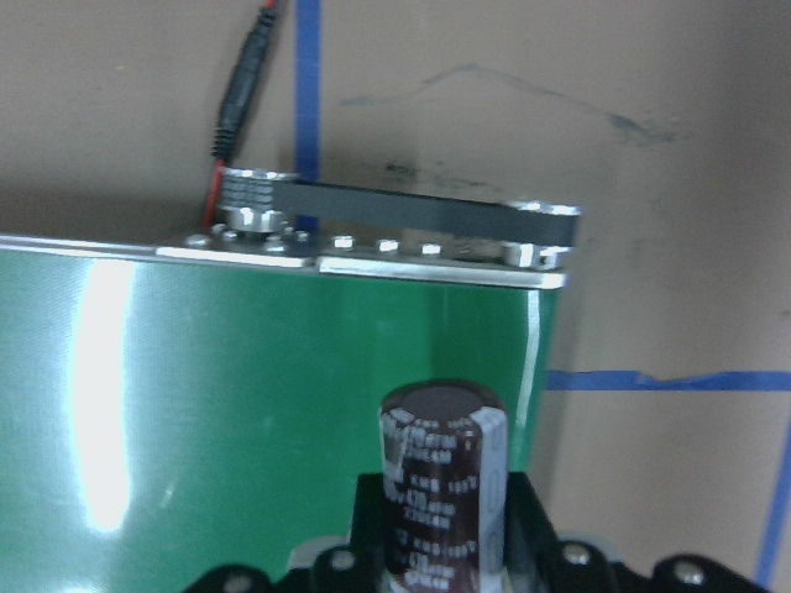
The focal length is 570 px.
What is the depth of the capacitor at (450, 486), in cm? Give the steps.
Real span ~ 3.0 cm
Endpoints: (383, 486), (504, 486)
Apparent span = 504 - 383 = 121 px
Distance = focal length * real span / apparent span = 570 * 3.0 / 121 = 14.1 cm
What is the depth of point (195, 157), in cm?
23.4
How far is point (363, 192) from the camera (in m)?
0.190
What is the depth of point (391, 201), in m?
0.188
